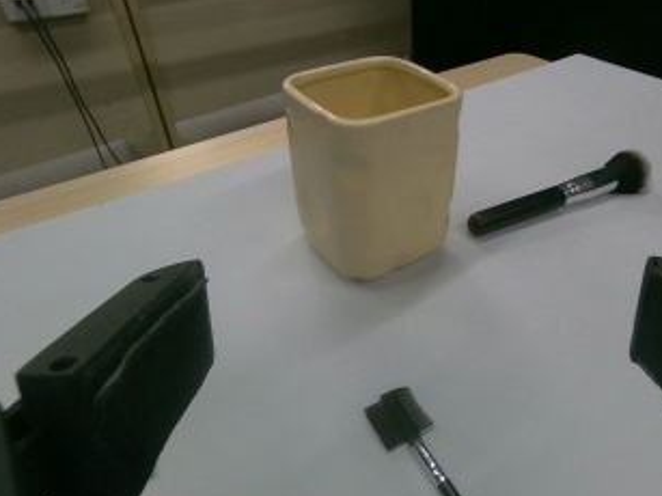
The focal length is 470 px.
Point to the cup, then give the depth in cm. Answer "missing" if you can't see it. (376,169), 23.4 cm
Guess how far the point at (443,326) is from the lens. The camera is 26.0 cm from the point at (443,326).
